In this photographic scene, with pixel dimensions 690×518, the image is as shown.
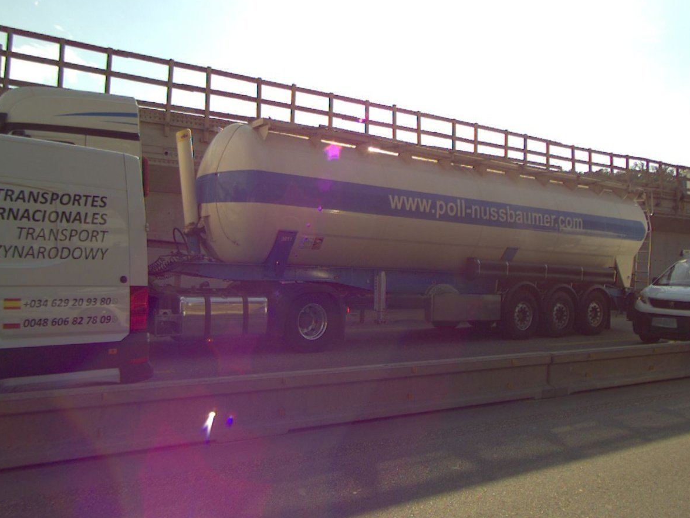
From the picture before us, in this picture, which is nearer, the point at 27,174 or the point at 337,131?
the point at 27,174

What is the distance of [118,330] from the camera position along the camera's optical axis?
524 centimetres

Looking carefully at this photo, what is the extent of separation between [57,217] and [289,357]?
458 centimetres

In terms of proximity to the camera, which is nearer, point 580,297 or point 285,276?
point 285,276

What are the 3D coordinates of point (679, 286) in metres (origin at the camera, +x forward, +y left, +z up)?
(12.88, -6.96, -0.56)

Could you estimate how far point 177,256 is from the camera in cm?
561

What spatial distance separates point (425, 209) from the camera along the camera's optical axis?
11.3 m

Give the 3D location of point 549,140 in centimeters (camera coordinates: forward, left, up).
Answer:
(2440, -821, 462)

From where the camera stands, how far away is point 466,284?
12876mm

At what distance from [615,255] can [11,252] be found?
1447 cm

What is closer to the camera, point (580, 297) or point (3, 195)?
point (3, 195)

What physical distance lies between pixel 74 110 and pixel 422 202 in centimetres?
650

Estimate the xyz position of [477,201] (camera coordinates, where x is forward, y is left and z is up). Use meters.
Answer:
(12.08, -2.67, 1.12)

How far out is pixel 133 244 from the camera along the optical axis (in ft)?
17.5

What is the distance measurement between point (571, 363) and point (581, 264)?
7.39 meters

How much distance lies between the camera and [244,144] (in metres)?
9.70

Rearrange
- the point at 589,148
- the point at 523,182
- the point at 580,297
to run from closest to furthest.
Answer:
the point at 523,182, the point at 580,297, the point at 589,148

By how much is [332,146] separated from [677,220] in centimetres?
2687

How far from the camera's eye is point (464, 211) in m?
11.9

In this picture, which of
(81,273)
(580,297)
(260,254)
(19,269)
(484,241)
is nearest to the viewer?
(19,269)

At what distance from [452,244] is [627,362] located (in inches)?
171

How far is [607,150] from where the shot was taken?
1047 inches

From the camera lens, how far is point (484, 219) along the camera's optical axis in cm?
1228
